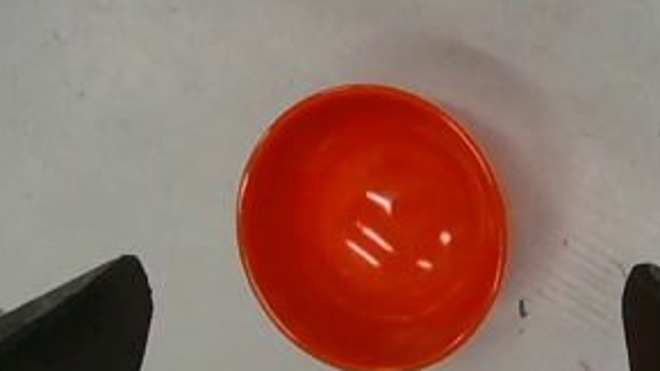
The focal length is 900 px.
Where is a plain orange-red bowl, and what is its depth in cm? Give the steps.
Position in the image: (372, 217)
Endpoints: (270, 128), (473, 330)
Span in pixels = √((473 - 270)² + (330 - 128)²) = 286 px
Actual span ≈ 10.9 cm
Distance = focal length × actual span / span in pixels = 900 × 10.9 / 286 = 34.3 cm
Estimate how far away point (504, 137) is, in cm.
37.2
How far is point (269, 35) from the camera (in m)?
0.41
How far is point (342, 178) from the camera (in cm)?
36.6
